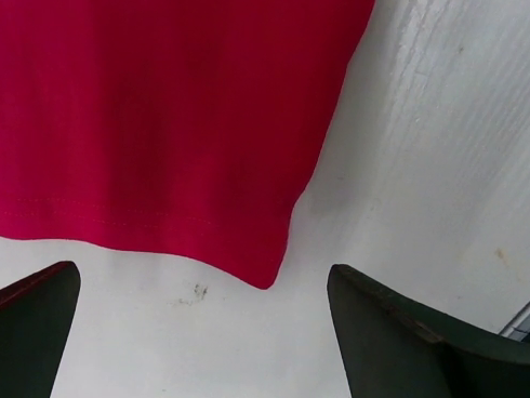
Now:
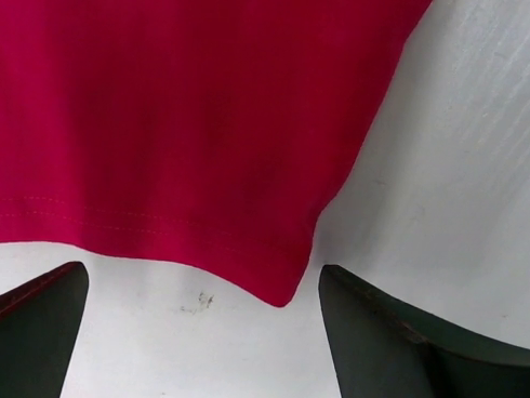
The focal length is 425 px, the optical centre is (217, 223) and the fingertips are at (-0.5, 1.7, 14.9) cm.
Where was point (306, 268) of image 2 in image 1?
[285, 252]
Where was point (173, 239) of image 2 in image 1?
[177, 233]
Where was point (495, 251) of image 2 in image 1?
[442, 237]
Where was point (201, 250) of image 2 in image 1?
[200, 242]
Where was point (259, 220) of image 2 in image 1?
[244, 213]
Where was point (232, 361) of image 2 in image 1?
[226, 354]
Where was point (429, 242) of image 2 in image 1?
[387, 230]
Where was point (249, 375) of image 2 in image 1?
[243, 369]
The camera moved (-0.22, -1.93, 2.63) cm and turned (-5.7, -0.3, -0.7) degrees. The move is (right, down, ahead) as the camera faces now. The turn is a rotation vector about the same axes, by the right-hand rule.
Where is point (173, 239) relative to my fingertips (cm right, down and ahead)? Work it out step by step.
Same point in image 1: (177, 233)
Lens distortion: small
Without the rotation = (177, 233) rotated by (5.7, 0.3, 0.7) degrees = (179, 190)
Parallax in y = 190 - 239 = -49 px
Pixels from centre = 190 - 223 = -33 px
Depth = (focal length * move down - pixels from centre * move ahead) / parallax = (425 * (-1.93) - (-33) * 2.63) / (-49) = (-820.25 - (-86.79)) / (-49) = -733.46 / (-49) = 15.0 cm
Right of the camera = (x - centre x) * depth / focal length = (173 - 217) * 15.0 / 425 = -1.6 cm
Down from the camera = (y - centre y) * depth / focal length = (239 - 223) * 15.0 / 425 = 0.6 cm
Offset = (right, down, depth) - fingertips = (-1.6, 0.6, 15.0) - (-0.5, 1.7, 14.9) = (-1.1, -1.1, 0.1) cm
Between the fingers? maybe
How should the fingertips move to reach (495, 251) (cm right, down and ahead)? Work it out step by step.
Same point in image 1: (442, 237)
Lens distortion: small
Without the rotation = (442, 237) rotated by (5.7, 0.3, 0.7) degrees = (445, 197)
Parallax in y = 197 - 251 = -54 px
Pixels from centre = 197 - 223 = -26 px
Depth = (focal length * move down - pixels from centre * move ahead) / parallax = (425 * (-1.93) - (-26) * 2.63) / (-54) = (-820.25 - (-68.38)) / (-54) = -751.87 / (-54) = 13.9 cm
Right of the camera = (x - centre x) * depth / focal length = (495 - 217) * 13.9 / 425 = 9.1 cm
Down from the camera = (y - centre y) * depth / focal length = (251 - 223) * 13.9 / 425 = 0.9 cm
Offset = (right, down, depth) - fingertips = (9.1, 0.9, 13.9) - (-0.5, 1.7, 14.9) = (9.6, -0.8, -1.0) cm
Between the fingers? no
